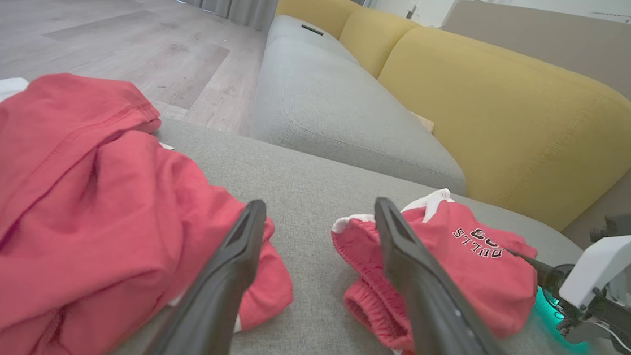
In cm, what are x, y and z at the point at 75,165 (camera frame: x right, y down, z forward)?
(-13.8, -0.7, 15.6)

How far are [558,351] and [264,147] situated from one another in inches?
15.46

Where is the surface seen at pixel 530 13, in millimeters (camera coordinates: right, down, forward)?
(895, -684, 1114)

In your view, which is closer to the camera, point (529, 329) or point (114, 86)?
point (114, 86)

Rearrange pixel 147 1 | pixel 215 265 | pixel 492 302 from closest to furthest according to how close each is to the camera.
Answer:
1. pixel 215 265
2. pixel 492 302
3. pixel 147 1

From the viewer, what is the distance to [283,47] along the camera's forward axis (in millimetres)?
1169

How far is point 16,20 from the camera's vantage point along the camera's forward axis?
1.205 metres

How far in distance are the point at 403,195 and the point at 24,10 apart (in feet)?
6.755

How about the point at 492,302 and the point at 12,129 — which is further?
the point at 492,302

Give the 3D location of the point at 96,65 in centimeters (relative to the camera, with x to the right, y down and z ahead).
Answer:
(-92.5, -47.6, 115.1)

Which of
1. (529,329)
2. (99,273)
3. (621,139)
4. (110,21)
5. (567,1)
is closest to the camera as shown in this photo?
(99,273)

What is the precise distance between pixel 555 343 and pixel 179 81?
4.978 ft

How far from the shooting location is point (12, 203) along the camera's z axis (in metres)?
0.133

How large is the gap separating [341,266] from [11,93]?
1.085ft

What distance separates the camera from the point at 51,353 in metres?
0.102

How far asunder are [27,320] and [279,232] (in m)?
0.162

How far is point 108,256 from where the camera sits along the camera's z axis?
112 mm

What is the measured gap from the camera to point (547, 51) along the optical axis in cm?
100.6

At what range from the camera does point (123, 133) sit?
19.4cm

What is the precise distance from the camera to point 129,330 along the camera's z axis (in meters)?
0.125

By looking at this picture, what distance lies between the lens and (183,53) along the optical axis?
166.6cm

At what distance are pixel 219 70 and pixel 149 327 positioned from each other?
1.731 m

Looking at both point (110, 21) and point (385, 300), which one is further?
point (110, 21)
